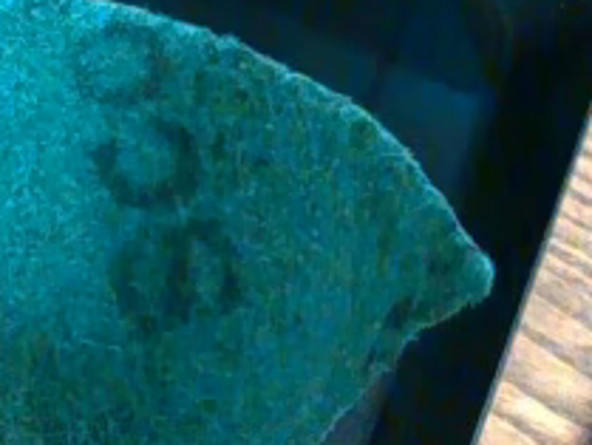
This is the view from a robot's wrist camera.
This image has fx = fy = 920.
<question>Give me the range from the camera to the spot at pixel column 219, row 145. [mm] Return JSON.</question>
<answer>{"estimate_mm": 80}</answer>
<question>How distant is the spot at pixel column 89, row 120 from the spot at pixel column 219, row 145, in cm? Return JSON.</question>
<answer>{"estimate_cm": 1}</answer>
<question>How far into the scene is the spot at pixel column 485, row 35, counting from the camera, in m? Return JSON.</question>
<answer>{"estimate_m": 0.25}</answer>
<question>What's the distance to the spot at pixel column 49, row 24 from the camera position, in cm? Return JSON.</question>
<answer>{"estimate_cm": 8}</answer>
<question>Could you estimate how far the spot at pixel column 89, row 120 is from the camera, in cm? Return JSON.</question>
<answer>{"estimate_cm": 8}</answer>
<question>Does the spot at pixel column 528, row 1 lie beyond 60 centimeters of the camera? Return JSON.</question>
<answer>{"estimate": false}</answer>
